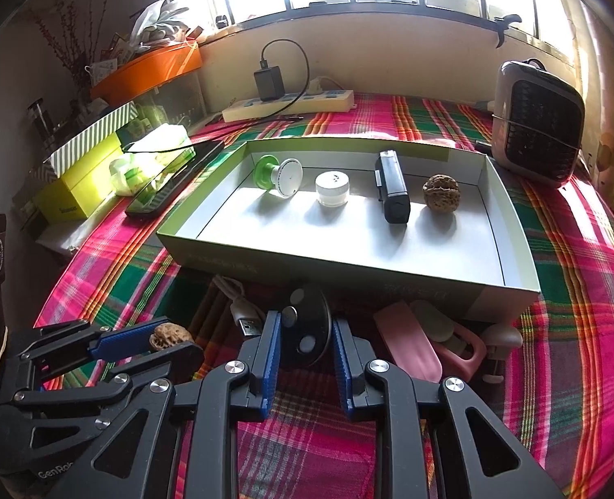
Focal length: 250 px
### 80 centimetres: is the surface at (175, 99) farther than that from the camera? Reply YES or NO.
NO

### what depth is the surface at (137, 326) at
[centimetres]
11.9 centimetres or so.

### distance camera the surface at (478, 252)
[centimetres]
14.5 centimetres, roughly.

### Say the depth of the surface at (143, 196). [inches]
11.1 inches or so.

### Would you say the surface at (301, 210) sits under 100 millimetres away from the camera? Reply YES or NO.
NO

